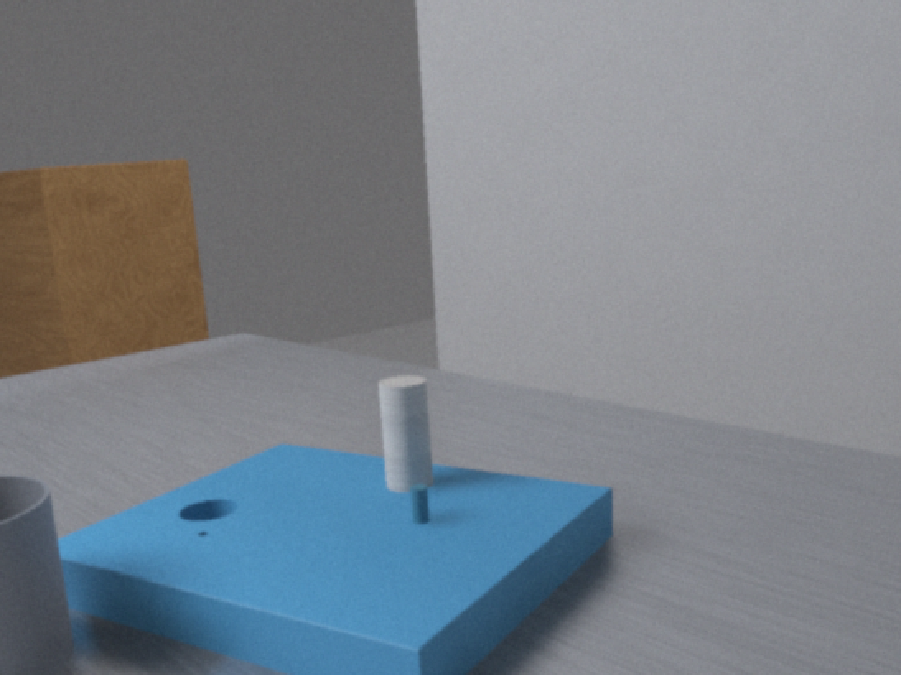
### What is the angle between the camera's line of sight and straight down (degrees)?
79

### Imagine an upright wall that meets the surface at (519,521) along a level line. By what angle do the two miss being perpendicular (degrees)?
0

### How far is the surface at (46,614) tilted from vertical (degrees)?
1

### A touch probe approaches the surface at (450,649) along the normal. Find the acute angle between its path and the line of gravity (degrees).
90

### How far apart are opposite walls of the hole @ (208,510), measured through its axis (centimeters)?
2.4

